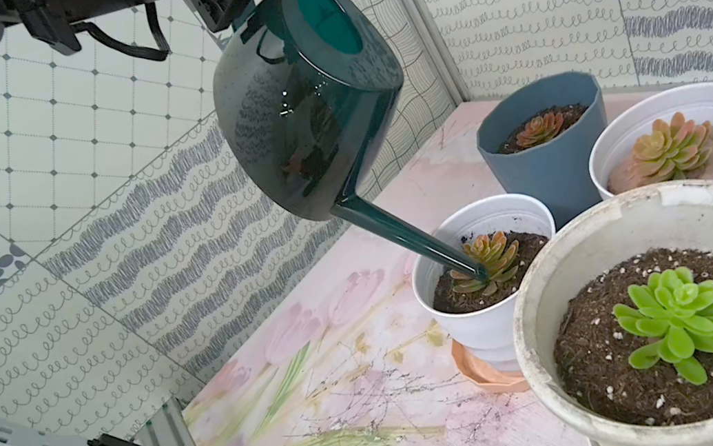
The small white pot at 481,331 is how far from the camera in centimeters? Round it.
about 34 cm
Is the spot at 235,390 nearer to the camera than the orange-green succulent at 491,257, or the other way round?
the orange-green succulent at 491,257
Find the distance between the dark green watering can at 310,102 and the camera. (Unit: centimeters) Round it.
about 36 cm
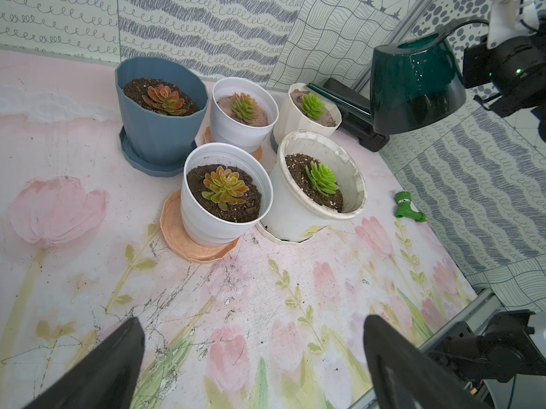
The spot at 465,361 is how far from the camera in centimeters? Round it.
about 45 cm
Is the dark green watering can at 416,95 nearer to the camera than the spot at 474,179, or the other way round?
the dark green watering can at 416,95
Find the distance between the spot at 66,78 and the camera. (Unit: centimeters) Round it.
about 40 cm
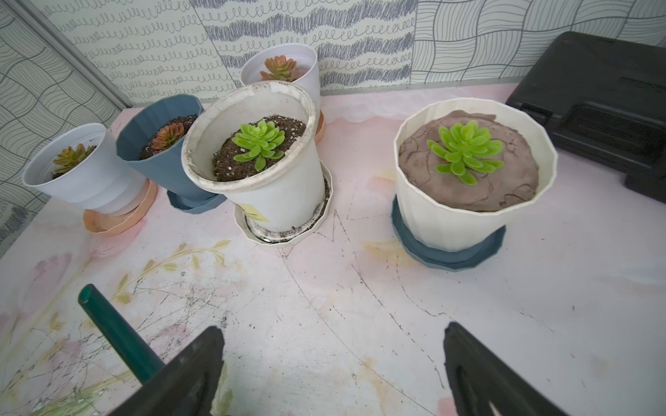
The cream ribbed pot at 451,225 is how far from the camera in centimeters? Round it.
about 22 cm
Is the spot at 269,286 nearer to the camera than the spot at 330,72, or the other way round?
the spot at 269,286
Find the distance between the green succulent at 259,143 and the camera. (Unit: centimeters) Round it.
about 28 cm
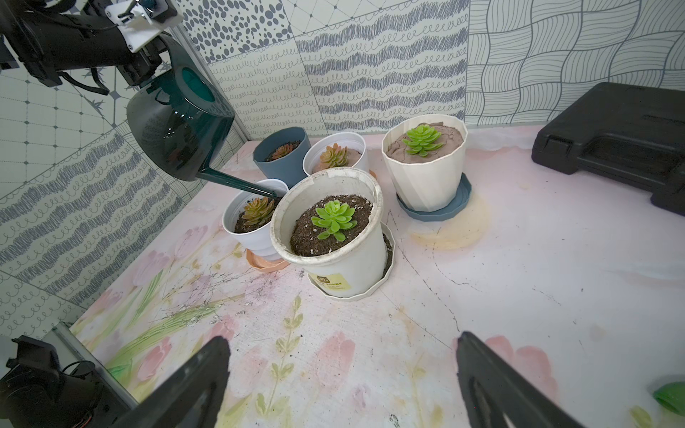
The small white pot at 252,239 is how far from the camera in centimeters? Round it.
about 40 cm
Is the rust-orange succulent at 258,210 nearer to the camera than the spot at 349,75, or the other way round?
the rust-orange succulent at 258,210
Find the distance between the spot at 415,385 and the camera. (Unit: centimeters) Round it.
about 29 cm
